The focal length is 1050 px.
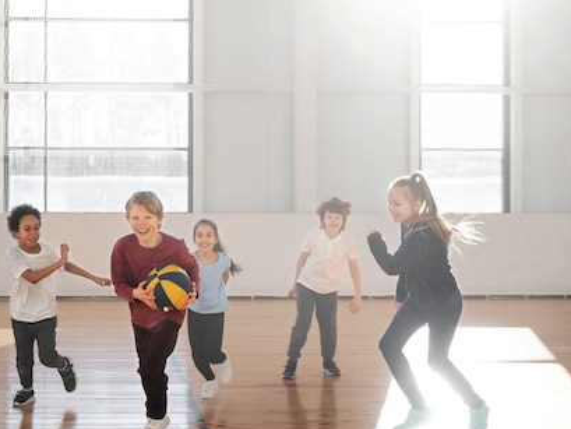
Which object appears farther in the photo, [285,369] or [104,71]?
[104,71]

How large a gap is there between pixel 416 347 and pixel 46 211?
26.0ft

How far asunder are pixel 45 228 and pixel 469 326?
7.03 metres

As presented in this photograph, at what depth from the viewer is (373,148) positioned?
54.8 feet

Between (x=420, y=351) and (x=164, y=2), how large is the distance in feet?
28.5

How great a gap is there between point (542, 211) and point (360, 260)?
310 centimetres

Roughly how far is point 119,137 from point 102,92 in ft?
2.45

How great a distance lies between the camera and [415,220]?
225 inches

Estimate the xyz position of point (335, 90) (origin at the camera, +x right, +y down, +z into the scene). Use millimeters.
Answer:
(789, -1953, 16582)

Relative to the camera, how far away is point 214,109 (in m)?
16.5

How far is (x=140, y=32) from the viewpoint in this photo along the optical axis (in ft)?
54.3

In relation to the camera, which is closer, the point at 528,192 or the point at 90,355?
the point at 90,355

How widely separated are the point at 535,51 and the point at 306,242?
1014 cm

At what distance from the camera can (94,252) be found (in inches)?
634

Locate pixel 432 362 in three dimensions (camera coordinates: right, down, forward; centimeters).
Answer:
(79, 80, 564)

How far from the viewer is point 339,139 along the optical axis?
54.7 ft

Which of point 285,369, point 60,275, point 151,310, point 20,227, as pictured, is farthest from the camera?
point 60,275

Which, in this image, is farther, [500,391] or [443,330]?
[500,391]

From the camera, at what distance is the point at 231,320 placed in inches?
503

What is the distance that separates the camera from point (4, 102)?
53.6ft

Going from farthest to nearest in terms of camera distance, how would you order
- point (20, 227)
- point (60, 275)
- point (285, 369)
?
point (60, 275) → point (285, 369) → point (20, 227)

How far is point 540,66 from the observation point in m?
17.1

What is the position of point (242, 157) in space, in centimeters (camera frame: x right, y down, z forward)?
(-68, -90, 1655)
